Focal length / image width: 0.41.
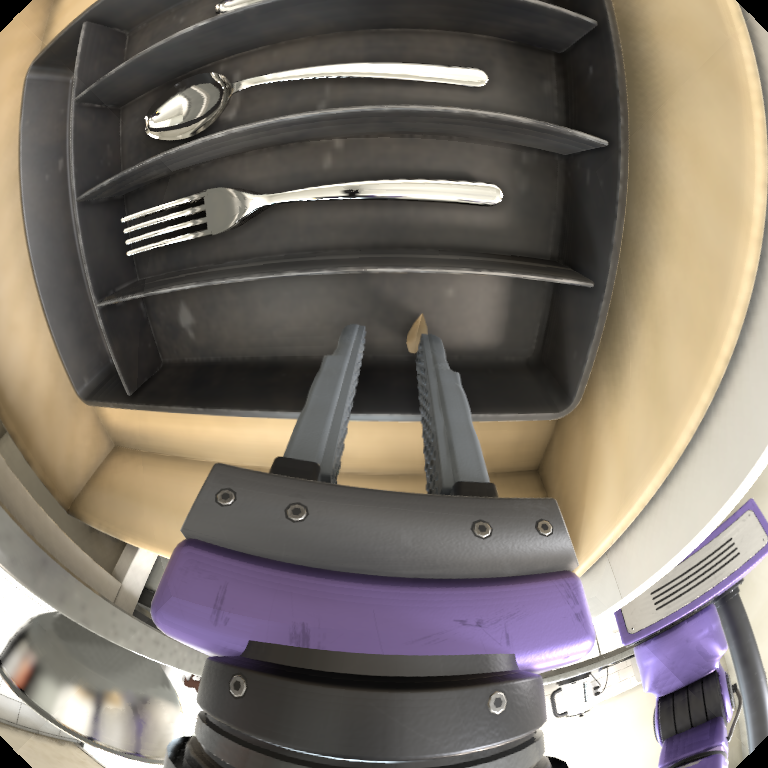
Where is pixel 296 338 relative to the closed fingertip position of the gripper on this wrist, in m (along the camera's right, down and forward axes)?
(-0.058, -0.007, 0.022)

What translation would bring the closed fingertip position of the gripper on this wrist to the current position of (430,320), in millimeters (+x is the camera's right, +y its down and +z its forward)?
(23, -15, 12)

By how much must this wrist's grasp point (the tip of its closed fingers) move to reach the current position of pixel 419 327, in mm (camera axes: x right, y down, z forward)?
(17, -11, 13)

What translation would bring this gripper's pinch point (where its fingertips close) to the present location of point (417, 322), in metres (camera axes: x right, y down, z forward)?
(0.015, -0.013, 0.010)

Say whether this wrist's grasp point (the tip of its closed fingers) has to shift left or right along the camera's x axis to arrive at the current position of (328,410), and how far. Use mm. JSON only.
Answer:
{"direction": "left", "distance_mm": 22}

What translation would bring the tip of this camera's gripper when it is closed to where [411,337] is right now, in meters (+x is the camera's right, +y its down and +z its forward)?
(0.012, -0.005, 0.014)

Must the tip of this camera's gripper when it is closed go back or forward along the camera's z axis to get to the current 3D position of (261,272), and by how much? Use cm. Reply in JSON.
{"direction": "back", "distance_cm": 4.2}

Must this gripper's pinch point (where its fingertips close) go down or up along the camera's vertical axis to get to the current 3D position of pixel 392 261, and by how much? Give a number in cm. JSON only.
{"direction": "up", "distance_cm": 3.1}

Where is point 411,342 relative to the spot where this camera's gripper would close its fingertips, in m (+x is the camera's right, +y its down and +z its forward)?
(0.012, -0.003, 0.017)

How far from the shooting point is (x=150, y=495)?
22.1 cm

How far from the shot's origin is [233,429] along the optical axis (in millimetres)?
238

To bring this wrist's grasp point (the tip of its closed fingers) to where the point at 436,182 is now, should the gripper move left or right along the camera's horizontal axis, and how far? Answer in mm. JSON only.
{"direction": "right", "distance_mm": 20}

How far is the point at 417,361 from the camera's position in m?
0.161

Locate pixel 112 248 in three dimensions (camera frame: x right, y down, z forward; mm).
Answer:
(-174, -87, 134)

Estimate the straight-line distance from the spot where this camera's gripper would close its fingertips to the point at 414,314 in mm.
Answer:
25

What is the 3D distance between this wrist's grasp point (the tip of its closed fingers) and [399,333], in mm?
20

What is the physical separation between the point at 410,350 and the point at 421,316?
2.3 centimetres

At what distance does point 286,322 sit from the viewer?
0.600 feet
